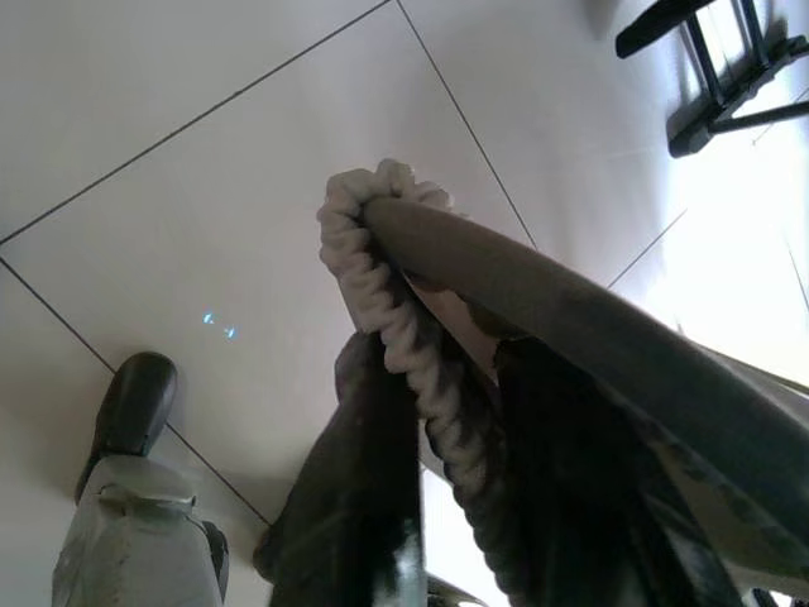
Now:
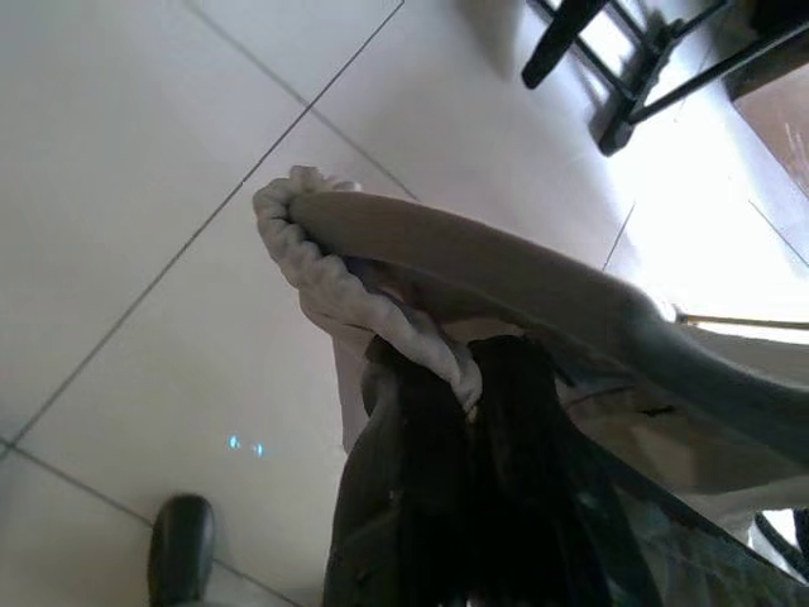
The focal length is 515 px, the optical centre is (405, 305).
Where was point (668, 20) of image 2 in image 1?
[788, 34]
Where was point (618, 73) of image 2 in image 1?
[718, 73]
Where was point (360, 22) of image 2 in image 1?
out of view
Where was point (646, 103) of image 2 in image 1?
[734, 115]
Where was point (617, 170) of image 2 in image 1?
[680, 174]
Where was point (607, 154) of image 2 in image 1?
[675, 156]
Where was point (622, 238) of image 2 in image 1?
[657, 245]
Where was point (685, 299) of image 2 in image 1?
[692, 324]
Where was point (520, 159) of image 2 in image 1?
[587, 130]
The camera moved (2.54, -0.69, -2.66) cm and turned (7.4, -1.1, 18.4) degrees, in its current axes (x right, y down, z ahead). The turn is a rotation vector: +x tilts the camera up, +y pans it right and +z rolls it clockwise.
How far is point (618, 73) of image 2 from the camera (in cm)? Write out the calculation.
In image 1: (718, 73)
Lens distortion: small
Without the rotation = (718, 73) rotated by (-7.4, 1.1, -18.4) degrees = (638, 64)
Shift in x = 638 - 618 = 20 px
Pixels from centre = 638 - 405 = 233 px
Depth = (focal length * move right - pixels from centre * move ahead) / shift = (515 * 2.54 - 233 * (-2.66)) / 20 = (1308.1 - (-619.78)) / 20 = 1927.88 / 20 = 96.4 cm
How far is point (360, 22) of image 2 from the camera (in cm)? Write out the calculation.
In image 1: out of view, so can't triangulate
Depth by eye ≈ 79.8 cm
